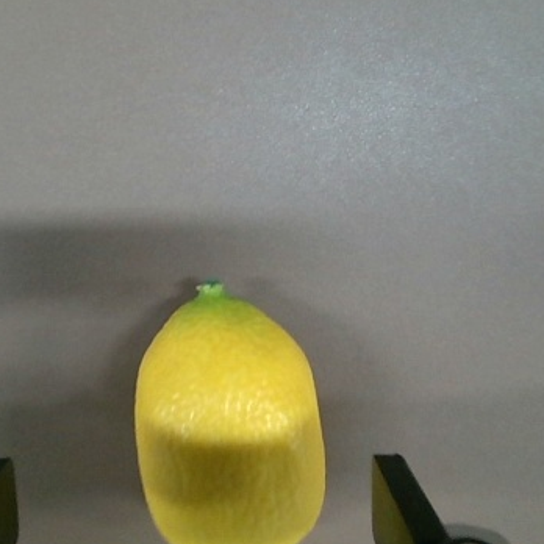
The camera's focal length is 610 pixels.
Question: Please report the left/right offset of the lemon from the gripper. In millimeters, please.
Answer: Measured left/right from the fingertips, the lemon sits 8 millimetres right.

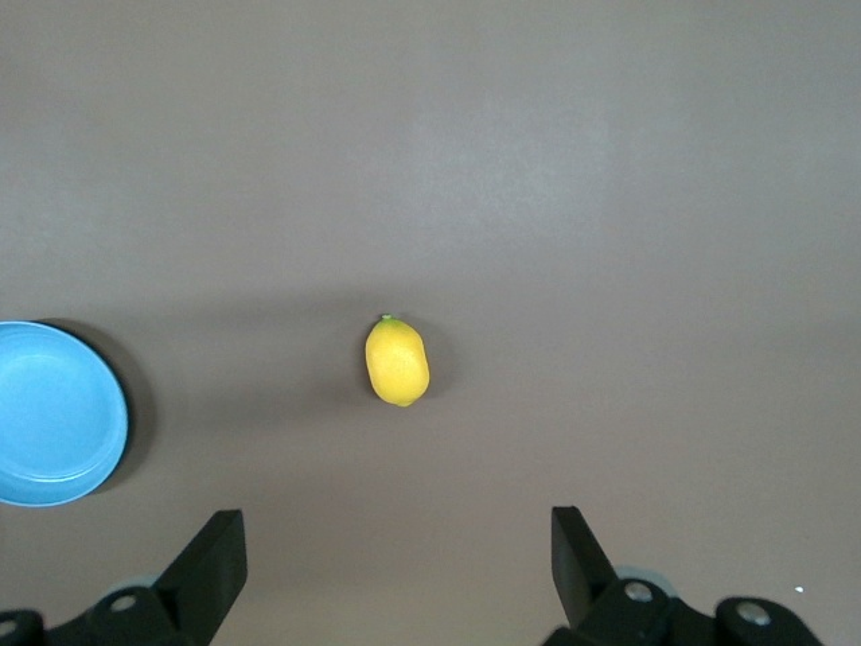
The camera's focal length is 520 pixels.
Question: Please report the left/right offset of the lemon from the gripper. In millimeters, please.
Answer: Measured left/right from the fingertips, the lemon sits 19 millimetres left.

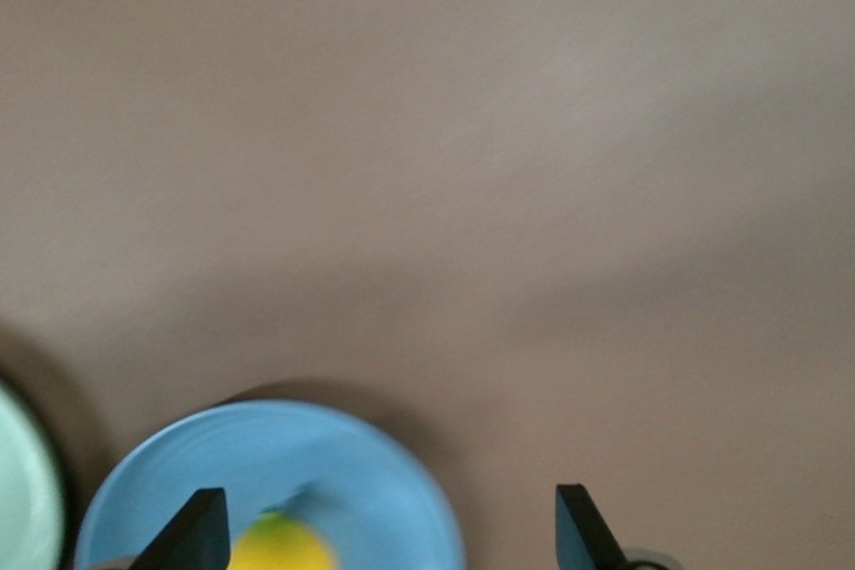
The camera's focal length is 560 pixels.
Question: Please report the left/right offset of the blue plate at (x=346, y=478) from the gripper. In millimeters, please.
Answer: Measured left/right from the fingertips, the blue plate at (x=346, y=478) sits 35 millimetres left.

